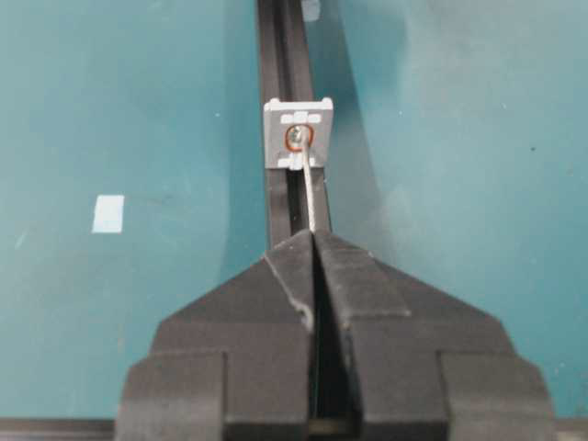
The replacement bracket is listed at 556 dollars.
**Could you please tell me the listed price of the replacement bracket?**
The replacement bracket is listed at 556 dollars.

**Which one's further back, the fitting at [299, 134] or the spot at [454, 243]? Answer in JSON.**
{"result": "spot at [454, 243]"}

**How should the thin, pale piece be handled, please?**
Gently, so it doesn't bend

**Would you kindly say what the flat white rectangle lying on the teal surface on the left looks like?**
A small white sticker or label

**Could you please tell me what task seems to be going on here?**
Lining a thin piece up with a hole

